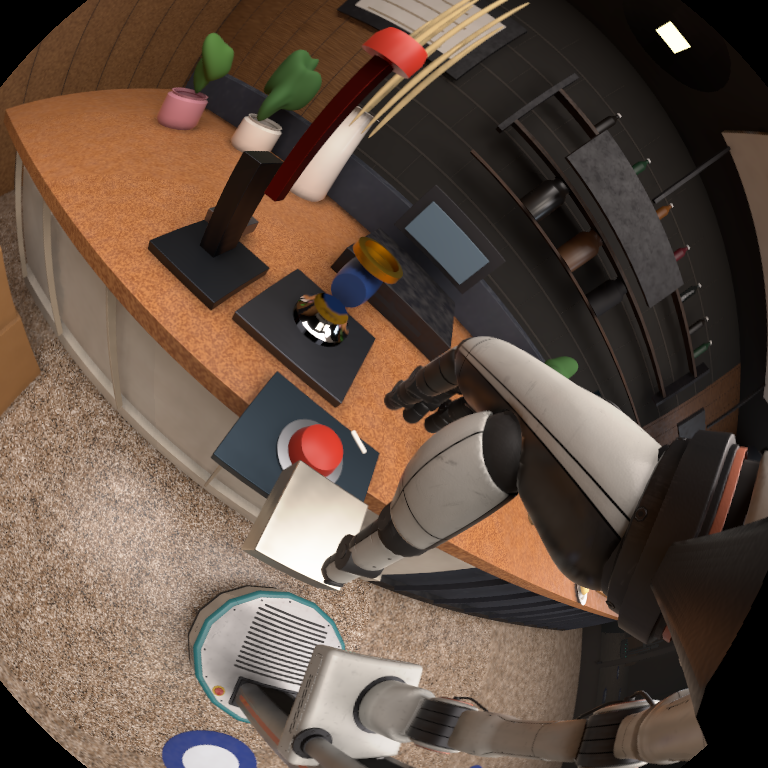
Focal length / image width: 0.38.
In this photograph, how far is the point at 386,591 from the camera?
141.7 centimetres

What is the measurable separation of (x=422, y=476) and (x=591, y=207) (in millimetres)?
2314

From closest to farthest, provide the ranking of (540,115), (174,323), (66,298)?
(174,323) → (66,298) → (540,115)

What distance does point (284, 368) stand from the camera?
551mm

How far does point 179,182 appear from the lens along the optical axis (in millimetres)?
550

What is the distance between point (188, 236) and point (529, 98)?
2.132m

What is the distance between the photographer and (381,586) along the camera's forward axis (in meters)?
1.397

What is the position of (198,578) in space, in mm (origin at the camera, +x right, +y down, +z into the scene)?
(-778, 816, 860)

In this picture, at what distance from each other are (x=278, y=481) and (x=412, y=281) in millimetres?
854

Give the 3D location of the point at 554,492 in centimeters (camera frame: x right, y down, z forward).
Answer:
(4.9, 3.1, 7.1)

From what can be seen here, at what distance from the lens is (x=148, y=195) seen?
1.505 feet

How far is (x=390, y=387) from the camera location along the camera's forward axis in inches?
29.63

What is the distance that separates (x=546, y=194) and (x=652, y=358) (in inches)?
64.45

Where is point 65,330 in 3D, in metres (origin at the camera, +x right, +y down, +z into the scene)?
(-1.445, -0.243, 0.738)

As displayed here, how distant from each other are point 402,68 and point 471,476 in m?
0.483

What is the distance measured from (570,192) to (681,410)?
2.758 meters

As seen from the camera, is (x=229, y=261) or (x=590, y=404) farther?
(x=229, y=261)

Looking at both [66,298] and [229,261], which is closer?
[229,261]

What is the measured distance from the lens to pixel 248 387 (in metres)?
0.476

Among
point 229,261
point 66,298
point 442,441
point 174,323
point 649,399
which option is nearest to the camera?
point 442,441

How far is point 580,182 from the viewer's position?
1.333 m

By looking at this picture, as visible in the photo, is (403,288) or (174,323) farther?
(403,288)

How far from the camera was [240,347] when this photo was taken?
0.500 meters
